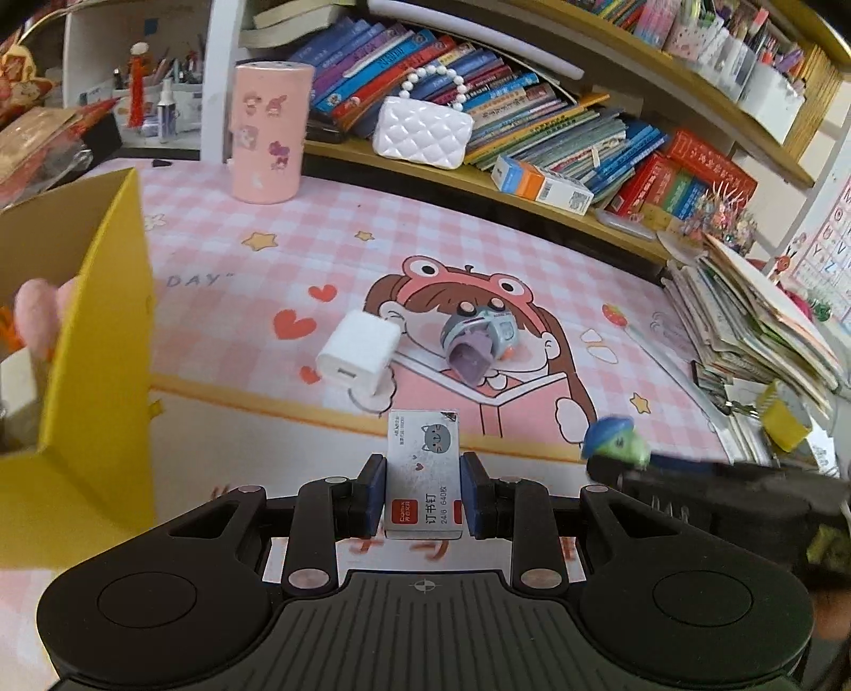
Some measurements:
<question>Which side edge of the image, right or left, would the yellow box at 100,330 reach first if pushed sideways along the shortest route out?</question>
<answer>Left.</answer>
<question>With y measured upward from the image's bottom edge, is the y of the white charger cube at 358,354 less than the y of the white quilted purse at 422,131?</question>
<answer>Yes.</answer>
